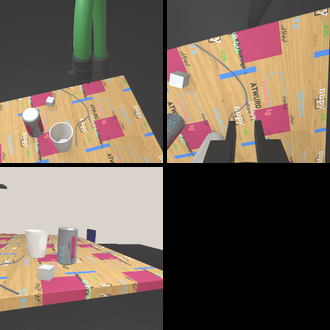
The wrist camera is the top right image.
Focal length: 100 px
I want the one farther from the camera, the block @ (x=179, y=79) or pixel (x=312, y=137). pixel (x=312, y=137)
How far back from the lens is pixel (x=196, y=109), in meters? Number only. 0.28
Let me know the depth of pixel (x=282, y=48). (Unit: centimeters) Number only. 24
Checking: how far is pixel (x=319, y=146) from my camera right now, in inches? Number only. 14
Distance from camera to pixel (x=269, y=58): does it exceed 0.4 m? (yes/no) no
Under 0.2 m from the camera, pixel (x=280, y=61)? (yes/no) no
